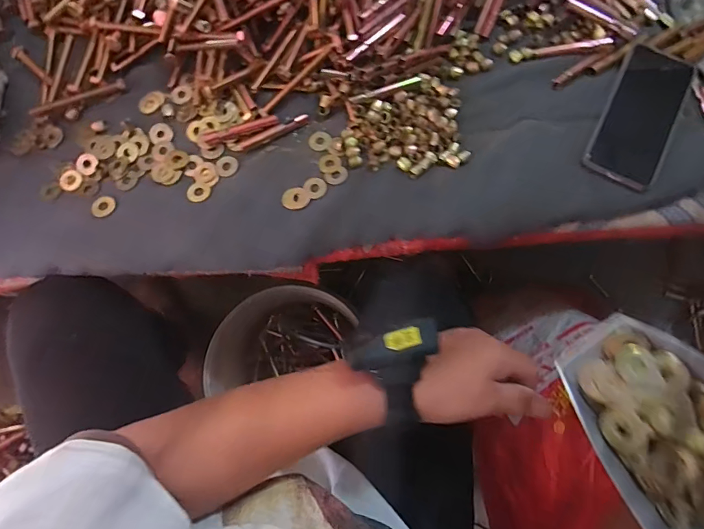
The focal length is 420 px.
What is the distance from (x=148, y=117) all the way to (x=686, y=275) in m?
1.02

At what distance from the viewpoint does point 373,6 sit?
1.472ft

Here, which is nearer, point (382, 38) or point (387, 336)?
point (387, 336)

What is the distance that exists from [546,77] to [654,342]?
334mm

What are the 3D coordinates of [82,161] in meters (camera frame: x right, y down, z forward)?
(-0.303, -0.116, 0.478)

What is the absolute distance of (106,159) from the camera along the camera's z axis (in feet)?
1.56

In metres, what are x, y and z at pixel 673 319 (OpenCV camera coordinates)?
(0.686, 0.117, 0.881)

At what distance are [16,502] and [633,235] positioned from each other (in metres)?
0.57

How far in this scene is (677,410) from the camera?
10.74 inches

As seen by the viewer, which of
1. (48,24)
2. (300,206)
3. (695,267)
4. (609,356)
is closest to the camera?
(609,356)

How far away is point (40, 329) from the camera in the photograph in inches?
18.29

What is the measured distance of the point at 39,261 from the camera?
0.47m

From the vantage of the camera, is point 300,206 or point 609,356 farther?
point 300,206

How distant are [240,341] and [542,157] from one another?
50.0cm

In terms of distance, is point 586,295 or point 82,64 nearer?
point 82,64

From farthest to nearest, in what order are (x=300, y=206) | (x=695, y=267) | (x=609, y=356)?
(x=695, y=267) > (x=300, y=206) > (x=609, y=356)

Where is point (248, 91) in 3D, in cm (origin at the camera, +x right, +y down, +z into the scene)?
(-11.6, -19.5, 47.1)

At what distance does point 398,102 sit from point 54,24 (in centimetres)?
43.1

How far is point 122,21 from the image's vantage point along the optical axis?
494 millimetres

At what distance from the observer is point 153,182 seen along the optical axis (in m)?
0.47

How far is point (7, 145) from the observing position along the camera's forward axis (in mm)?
485

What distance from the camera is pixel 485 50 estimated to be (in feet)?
1.62

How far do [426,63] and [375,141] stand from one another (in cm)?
11.6
